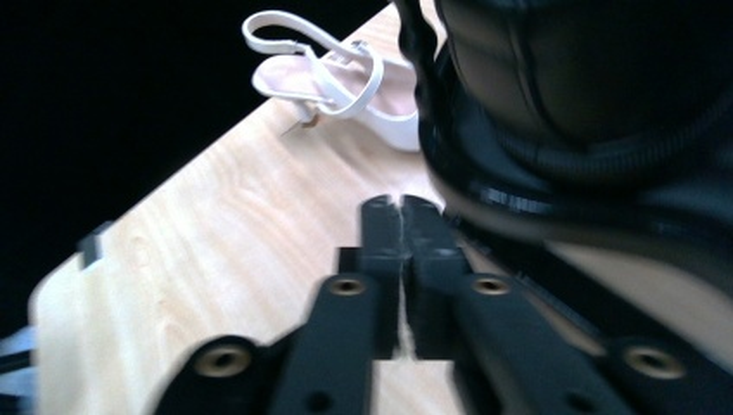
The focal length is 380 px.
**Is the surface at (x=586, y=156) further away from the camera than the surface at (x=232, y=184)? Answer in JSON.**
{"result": false}

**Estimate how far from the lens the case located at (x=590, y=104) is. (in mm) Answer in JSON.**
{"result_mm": 97}

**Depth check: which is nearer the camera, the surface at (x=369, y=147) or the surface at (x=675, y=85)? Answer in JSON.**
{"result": "surface at (x=675, y=85)"}

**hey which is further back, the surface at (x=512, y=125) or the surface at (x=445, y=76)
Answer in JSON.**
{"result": "surface at (x=445, y=76)"}

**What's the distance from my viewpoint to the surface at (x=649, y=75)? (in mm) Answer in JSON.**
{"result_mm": 87}

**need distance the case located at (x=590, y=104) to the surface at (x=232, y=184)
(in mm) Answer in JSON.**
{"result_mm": 342}

